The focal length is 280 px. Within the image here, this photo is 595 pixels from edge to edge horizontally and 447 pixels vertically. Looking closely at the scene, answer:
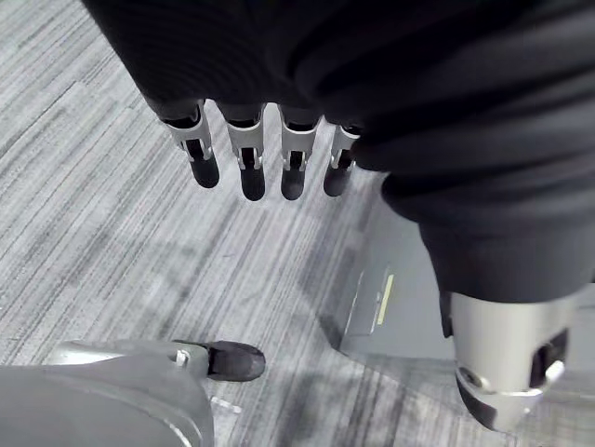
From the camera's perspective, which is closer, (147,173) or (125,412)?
(125,412)

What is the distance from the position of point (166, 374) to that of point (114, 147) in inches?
20.64

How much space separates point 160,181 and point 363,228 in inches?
18.50

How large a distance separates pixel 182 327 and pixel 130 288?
12.0 cm

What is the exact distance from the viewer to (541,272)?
2.51 inches

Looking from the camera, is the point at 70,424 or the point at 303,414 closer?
the point at 70,424

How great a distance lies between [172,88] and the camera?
3.16 inches

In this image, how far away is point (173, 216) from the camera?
1.901ft

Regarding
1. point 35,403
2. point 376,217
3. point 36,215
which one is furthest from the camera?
point 376,217

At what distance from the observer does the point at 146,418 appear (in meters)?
0.189

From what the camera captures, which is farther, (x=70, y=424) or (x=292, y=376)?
(x=292, y=376)

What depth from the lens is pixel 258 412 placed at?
0.511 meters

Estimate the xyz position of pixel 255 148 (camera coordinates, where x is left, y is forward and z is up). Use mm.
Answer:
(28, 158, 47)

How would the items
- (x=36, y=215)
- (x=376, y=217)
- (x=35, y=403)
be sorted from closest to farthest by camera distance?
(x=35, y=403) → (x=36, y=215) → (x=376, y=217)

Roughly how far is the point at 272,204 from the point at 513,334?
592mm

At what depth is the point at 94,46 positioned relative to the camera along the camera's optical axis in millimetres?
656

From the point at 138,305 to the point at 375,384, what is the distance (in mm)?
486

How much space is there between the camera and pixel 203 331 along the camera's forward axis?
528mm

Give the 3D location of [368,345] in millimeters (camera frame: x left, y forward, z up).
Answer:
(-123, 543, -218)

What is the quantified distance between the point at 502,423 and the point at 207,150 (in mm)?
164

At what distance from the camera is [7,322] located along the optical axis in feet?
1.512

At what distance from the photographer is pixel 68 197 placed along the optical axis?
0.542 metres

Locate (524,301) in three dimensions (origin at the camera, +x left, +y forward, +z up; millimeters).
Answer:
(-54, 70, -17)
